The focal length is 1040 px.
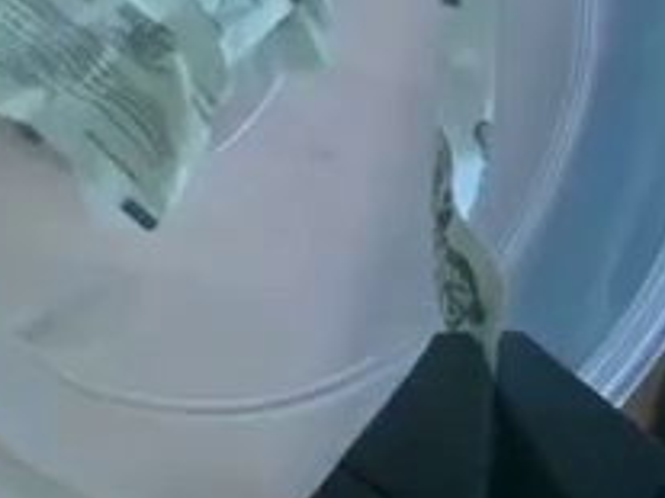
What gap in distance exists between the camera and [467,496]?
6.9 centimetres

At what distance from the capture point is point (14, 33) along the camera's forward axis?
0.526 feet

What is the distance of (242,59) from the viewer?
18.5 centimetres

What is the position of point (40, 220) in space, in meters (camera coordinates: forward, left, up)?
(0.178, 0.049, 0.005)

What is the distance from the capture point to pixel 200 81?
0.174m

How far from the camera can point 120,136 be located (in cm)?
17.3

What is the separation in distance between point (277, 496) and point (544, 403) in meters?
0.140

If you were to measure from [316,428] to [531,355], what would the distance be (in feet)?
0.414

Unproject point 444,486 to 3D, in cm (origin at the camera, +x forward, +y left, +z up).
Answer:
(6.9, -0.7, -1.6)

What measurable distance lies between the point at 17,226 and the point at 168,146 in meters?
0.029

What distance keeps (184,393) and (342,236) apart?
43 mm

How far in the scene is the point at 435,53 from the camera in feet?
0.666

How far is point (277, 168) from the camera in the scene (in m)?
0.195

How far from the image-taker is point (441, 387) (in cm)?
8.6

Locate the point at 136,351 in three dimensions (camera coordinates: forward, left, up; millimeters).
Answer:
(193, 36, -19)

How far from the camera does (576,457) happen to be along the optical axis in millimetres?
74
